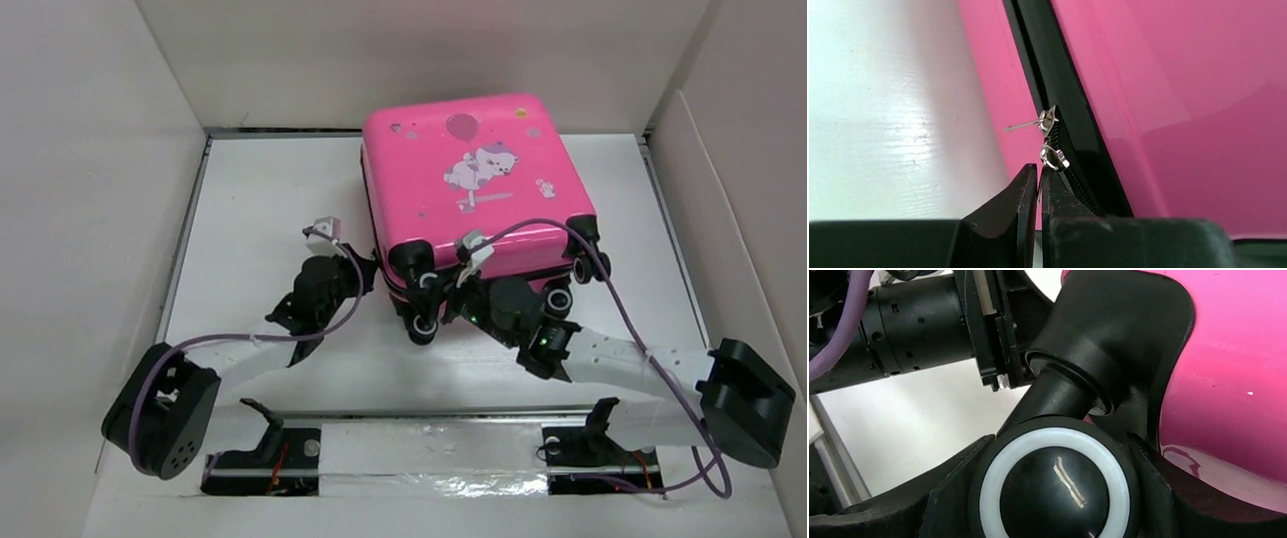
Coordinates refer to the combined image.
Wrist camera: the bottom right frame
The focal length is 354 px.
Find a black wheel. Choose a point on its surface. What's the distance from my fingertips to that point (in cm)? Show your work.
Where the fingertips would meet: at (1059, 442), depth ≈ 14.9 cm
Black wheel: at (1054, 503), depth ≈ 10.0 cm
Ahead = object depth - fingertip depth = 10.0 - 14.9 = -4.9 cm
Right of the fingertips ≈ 0.0 cm
Down from the fingertips ≈ 1.1 cm
Total distance = √(ahead² + right² + down²) = √((-4.9)² + 0.0² + 1.1²) = 5.0 cm
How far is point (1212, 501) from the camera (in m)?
0.078
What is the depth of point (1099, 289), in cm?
13.2
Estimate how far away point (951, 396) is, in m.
0.442
